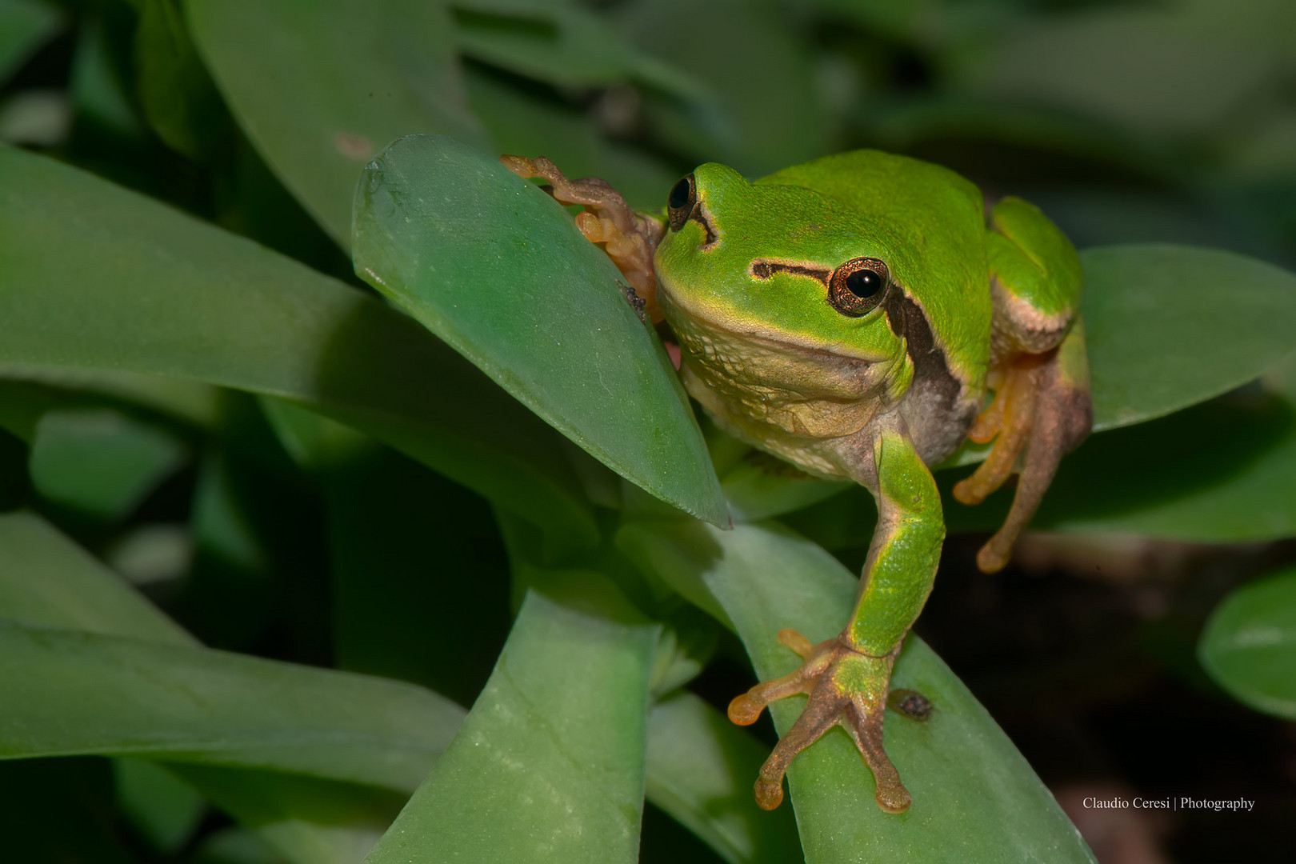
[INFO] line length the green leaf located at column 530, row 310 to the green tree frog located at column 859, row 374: 3.2 cm
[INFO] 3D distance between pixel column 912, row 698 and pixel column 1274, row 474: 3.6 cm
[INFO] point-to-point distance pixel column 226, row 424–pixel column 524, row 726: 3.8 cm
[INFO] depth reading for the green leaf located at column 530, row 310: 8.1 cm
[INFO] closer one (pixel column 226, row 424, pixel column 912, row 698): pixel column 912, row 698
